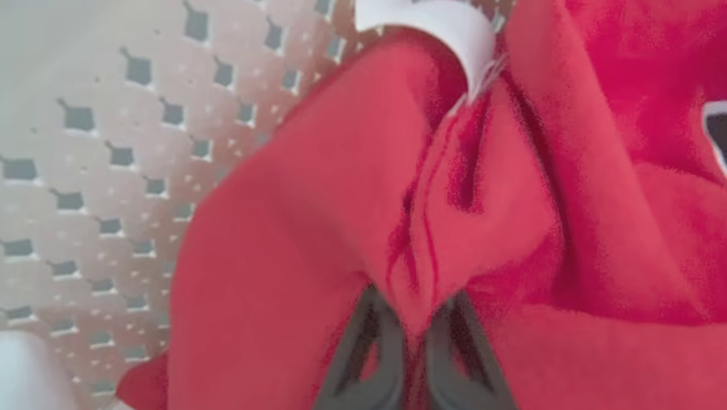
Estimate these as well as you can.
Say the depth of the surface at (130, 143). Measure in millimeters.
approximately 124 mm

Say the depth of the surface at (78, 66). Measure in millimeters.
approximately 104 mm

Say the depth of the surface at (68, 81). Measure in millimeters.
approximately 105 mm

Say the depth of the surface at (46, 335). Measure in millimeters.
approximately 146 mm

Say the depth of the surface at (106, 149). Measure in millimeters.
approximately 121 mm

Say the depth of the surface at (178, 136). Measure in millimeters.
approximately 131 mm

